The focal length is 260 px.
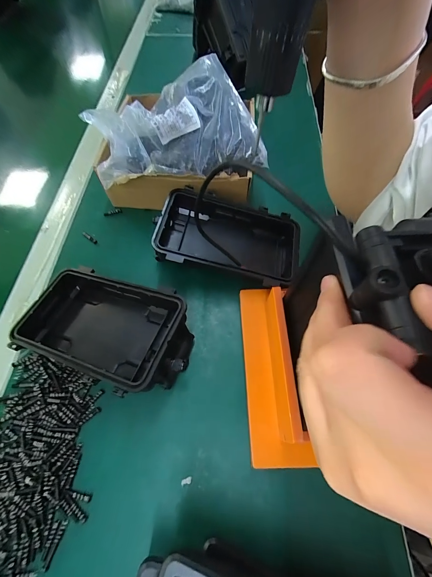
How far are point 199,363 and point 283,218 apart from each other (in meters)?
0.209

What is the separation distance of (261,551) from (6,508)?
0.713 feet

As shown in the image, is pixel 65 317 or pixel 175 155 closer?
pixel 65 317

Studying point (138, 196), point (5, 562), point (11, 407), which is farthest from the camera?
point (138, 196)

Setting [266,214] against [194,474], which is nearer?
[194,474]

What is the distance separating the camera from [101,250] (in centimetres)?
36.2

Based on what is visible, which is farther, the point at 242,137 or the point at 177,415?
the point at 242,137

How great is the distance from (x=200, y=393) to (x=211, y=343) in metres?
0.054

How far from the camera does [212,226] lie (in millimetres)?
343

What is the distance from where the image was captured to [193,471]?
0.788ft

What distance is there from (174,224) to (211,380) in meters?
0.198

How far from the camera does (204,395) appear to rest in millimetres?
272

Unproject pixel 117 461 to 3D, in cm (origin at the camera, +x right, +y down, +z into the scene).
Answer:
(-9.3, 16.4, 24.3)

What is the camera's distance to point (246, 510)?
22.1cm

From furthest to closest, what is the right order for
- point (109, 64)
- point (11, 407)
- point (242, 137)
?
point (109, 64), point (242, 137), point (11, 407)

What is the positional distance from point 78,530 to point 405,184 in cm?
42.8

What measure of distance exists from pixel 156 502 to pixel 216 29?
752mm

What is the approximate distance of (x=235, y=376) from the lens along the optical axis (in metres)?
0.281

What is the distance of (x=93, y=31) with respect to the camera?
5.517ft

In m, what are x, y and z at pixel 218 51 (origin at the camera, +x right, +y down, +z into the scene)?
(0.006, -0.530, 0.573)

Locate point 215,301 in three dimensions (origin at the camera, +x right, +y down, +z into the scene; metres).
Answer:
(0.000, 0.016, 0.314)

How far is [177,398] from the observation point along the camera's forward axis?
268mm

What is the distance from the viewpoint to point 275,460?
0.228 m
